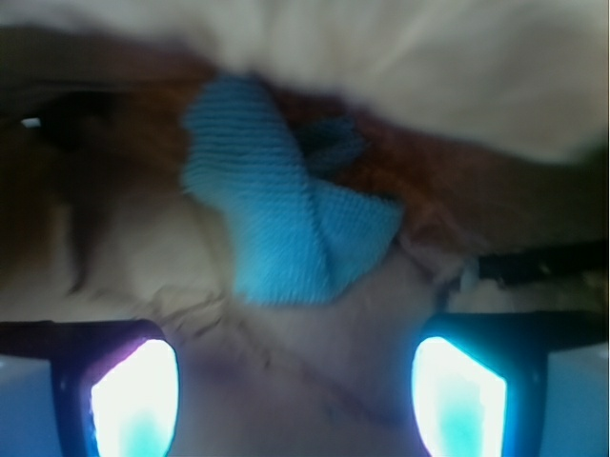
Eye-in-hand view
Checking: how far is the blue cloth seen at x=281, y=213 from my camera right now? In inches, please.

3.2

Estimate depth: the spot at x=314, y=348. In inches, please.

4.0

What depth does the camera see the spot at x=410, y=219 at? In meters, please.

0.101

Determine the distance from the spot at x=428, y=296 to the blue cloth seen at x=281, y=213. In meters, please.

0.060

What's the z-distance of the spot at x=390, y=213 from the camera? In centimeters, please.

8.8

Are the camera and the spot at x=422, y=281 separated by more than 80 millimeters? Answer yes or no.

yes

